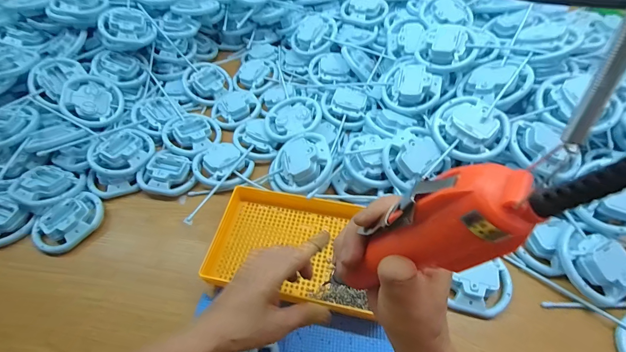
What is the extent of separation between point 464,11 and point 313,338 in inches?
25.89

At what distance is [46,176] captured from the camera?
0.508 meters

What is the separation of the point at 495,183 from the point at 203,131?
0.532 metres

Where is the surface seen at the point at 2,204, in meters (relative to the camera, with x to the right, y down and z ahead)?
(-0.508, 0.046, 0.499)

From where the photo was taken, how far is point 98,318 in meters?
0.415

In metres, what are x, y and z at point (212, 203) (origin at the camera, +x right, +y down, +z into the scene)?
(-0.167, 0.046, 0.520)

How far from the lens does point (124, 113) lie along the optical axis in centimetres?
61.3

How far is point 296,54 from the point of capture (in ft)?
2.370

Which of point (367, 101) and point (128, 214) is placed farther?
point (367, 101)

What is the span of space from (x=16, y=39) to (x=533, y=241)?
3.341 ft

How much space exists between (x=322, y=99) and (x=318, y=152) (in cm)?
17.1

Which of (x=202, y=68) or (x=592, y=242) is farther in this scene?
(x=202, y=68)

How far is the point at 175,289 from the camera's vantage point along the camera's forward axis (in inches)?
17.56

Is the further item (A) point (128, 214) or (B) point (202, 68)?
(B) point (202, 68)

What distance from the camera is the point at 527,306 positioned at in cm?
42.2

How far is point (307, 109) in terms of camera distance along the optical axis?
0.570 m

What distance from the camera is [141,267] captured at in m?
0.466

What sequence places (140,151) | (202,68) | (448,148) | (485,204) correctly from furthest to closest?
1. (202,68)
2. (140,151)
3. (448,148)
4. (485,204)

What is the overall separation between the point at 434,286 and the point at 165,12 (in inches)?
30.14

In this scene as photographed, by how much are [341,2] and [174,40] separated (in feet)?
1.300

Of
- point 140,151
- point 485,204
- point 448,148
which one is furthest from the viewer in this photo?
point 140,151

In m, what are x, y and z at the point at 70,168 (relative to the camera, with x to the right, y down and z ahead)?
(-0.421, -0.013, 0.532)

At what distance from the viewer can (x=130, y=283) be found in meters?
0.449
